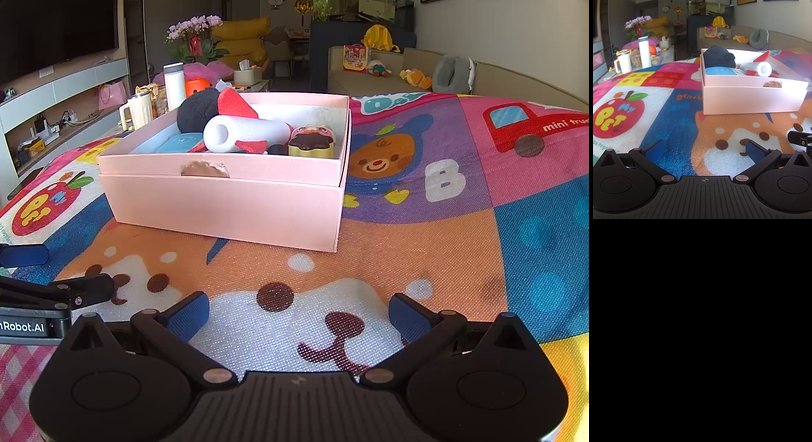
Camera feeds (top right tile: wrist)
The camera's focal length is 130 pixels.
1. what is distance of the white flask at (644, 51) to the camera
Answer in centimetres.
65.9 cm
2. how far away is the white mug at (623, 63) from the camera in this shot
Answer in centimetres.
67.0 cm
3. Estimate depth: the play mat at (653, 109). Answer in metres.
0.213 m
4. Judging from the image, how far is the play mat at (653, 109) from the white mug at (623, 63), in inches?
27.5 in
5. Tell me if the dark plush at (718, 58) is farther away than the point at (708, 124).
yes
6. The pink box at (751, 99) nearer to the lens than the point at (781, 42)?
yes
